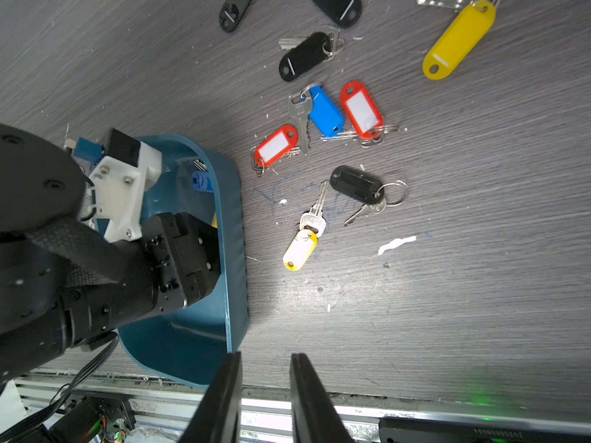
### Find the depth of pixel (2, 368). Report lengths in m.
0.103 meters

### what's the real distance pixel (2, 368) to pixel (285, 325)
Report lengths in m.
0.231 meters

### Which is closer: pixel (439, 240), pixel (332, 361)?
pixel (439, 240)

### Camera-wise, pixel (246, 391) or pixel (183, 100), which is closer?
pixel (183, 100)

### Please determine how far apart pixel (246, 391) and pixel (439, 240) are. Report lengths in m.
0.299 meters

